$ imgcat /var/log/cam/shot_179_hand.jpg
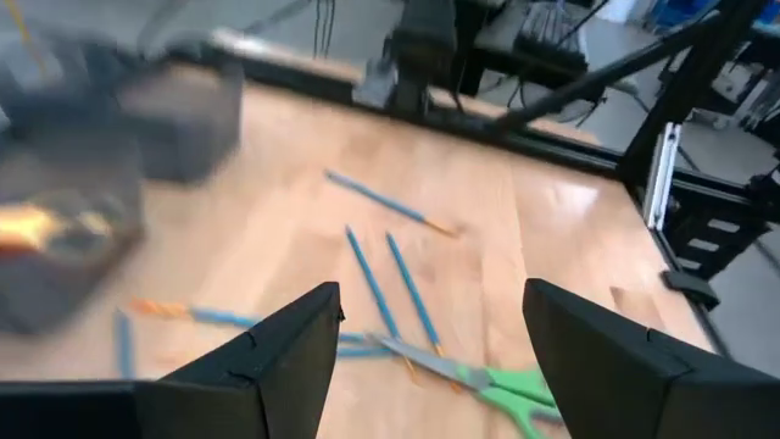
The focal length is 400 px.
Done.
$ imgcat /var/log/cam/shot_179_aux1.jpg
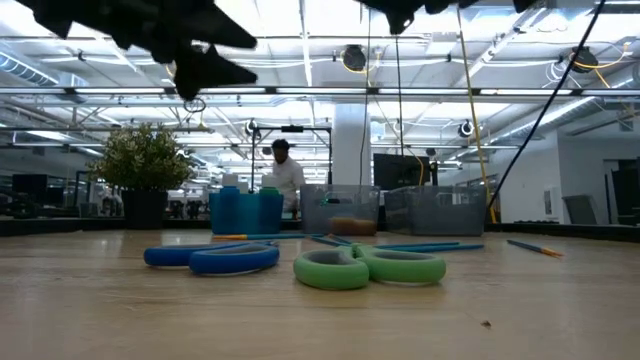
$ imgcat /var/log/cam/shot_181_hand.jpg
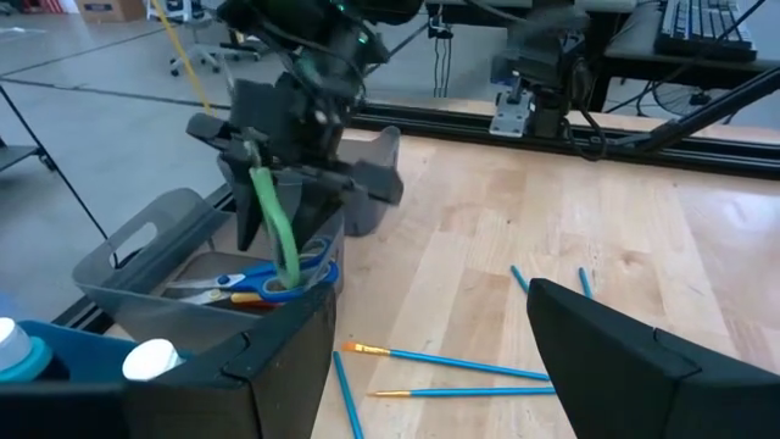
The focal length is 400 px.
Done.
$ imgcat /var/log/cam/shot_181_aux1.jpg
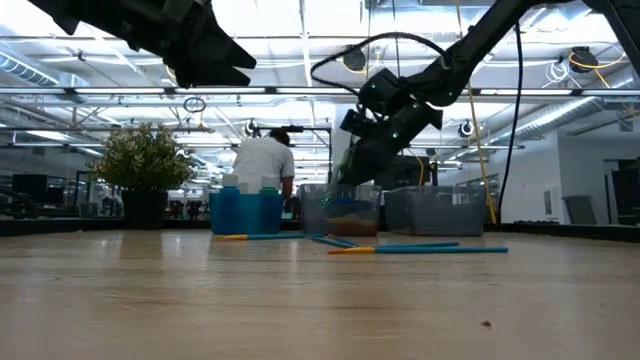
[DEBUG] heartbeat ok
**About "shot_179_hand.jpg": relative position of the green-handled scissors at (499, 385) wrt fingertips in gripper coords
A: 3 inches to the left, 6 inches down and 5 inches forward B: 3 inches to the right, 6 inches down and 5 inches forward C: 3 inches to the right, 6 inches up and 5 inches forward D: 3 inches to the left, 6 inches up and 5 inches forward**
B

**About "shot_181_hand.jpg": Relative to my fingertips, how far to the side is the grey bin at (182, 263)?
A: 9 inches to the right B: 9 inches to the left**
B

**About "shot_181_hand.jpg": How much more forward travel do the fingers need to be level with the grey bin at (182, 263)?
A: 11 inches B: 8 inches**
A

